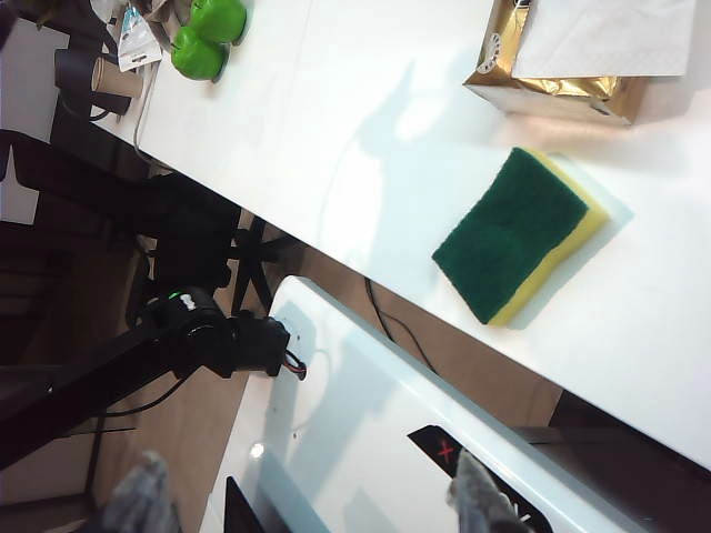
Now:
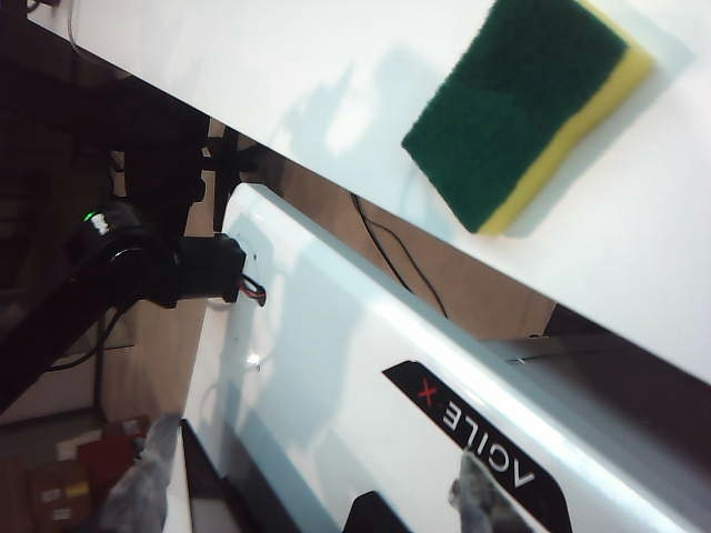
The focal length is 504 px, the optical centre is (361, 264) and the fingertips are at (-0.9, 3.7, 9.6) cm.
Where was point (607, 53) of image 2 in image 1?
[576, 209]
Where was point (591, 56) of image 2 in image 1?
[565, 210]
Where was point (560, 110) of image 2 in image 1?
[545, 243]
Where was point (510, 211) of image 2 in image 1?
[511, 310]
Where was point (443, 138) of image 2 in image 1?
[463, 255]
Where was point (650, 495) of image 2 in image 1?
[621, 531]
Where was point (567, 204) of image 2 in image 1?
[551, 307]
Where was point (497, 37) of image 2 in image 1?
[501, 192]
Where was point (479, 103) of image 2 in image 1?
[489, 234]
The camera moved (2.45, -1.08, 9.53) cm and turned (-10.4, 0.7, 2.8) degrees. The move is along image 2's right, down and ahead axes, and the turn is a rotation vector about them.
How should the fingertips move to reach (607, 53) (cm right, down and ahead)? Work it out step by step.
Same point in image 1: (576, 209)
Lens distortion: small
With the camera's turn undone = (576, 209) rotated by (10.4, -0.7, -2.8) degrees = (572, 103)
Disparity in y = 103 - 53 = 50 px
Pixels from centre = 103 - 264 = -161 px
Depth = (focal length × move down - pixels from centre × move ahead) / disparity = (504 × (-1.08) - (-161) × 9.53) / 50 = (-544.32 - (-1534.33)) / 50 = 990.01 / 50 = 19.8 cm
Right of the camera = (x - centre x) × depth / focal length = (607 - 361) × 19.8 / 504 = 9.7 cm
Down from the camera = (y - centre y) × depth / focal length = (53 - 264) × 19.8 / 504 = -8.3 cm
From the fingertips = (right, down, depth) - fingertips = (9.7, -8.3, 19.8) - (-0.9, 3.7, 9.6) = (10.6, -12.0, 10.2) cm
Between the fingers? no
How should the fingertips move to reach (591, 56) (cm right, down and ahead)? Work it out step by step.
Same point in image 1: (565, 210)
Lens distortion: small
With the camera's turn undone = (565, 210) rotated by (10.4, -0.7, -2.8) degrees = (560, 105)
Disparity in y = 105 - 56 = 49 px
Pixels from centre = 105 - 264 = -159 px
Depth = (focal length × move down - pixels from centre × move ahead) / disparity = (504 × (-1.08) - (-159) × 9.53) / 49 = (-544.32 - (-1515.27)) / 49 = 970.95 / 49 = 19.8 cm
Right of the camera = (x - centre x) × depth / focal length = (591 - 361) × 19.8 / 504 = 9.0 cm
Down from the camera = (y - centre y) × depth / focal length = (56 - 264) × 19.8 / 504 = -8.2 cm
From the fingertips = (right, down, depth) - fingertips = (9.0, -8.2, 19.8) - (-0.9, 3.7, 9.6) = (9.9, -11.9, 10.2) cm
Between the fingers? no
